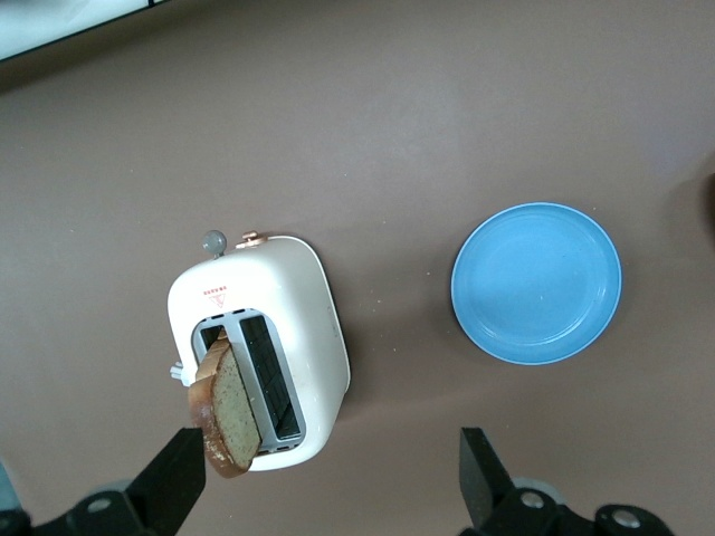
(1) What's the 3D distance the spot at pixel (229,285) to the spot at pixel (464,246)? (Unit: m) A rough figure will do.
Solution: Estimated: 0.27 m.
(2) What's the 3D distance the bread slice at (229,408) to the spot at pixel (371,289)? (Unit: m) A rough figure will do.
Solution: Estimated: 0.24 m.
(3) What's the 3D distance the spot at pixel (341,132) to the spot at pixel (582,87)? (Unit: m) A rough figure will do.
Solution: Estimated: 0.28 m.
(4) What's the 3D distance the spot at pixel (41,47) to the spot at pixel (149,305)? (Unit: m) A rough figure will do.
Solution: Estimated: 0.35 m.
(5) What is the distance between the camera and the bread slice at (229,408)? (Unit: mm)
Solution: I'd say 384 mm.
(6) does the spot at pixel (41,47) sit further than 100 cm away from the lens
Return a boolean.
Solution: False
